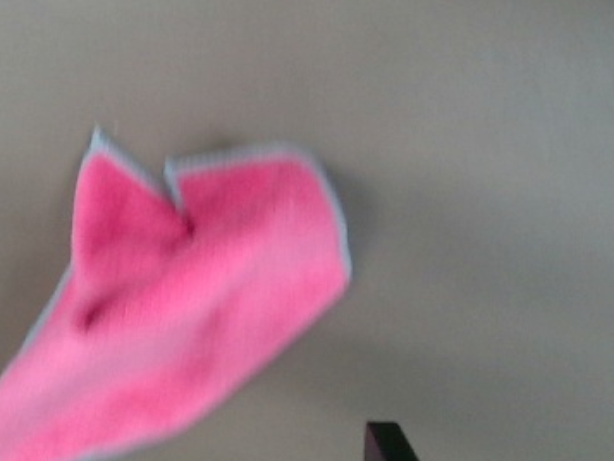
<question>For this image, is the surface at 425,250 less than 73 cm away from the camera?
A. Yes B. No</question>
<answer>A</answer>
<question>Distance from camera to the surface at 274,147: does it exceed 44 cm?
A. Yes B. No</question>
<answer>B</answer>
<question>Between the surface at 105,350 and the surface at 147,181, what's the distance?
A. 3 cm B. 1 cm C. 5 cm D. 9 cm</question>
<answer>D</answer>
